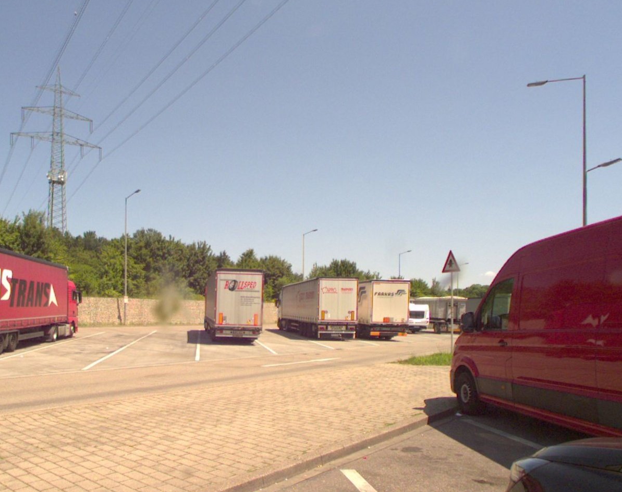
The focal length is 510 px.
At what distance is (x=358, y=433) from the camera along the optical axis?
640 cm

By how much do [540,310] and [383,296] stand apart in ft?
91.5

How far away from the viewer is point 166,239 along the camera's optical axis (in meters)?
56.1

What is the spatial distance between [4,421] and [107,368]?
30.1 ft

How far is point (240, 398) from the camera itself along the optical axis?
8.50m

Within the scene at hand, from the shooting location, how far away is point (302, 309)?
3712 centimetres

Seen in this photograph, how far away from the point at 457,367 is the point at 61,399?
6967 mm

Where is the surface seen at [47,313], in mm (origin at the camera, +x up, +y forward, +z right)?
(-3039, 22267, -12770)

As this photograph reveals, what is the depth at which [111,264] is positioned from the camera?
48.8 metres

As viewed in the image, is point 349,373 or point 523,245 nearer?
point 523,245

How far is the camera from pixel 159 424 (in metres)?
6.08

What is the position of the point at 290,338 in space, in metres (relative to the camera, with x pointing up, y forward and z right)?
(-6.00, 33.51, -1.58)

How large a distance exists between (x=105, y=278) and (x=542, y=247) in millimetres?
46111

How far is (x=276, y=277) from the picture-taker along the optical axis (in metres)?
71.2

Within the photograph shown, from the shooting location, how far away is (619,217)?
598 cm

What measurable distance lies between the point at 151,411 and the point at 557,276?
17.9ft

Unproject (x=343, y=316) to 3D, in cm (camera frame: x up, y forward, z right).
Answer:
(-440, 3297, 176)

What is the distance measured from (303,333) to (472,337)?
95.4ft

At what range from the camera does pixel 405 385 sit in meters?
10.9

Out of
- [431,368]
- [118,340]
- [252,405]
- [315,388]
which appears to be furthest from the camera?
[118,340]

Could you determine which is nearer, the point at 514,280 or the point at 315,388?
the point at 514,280

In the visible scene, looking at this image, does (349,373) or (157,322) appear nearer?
(349,373)

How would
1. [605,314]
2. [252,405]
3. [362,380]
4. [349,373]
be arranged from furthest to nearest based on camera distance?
[349,373], [362,380], [252,405], [605,314]
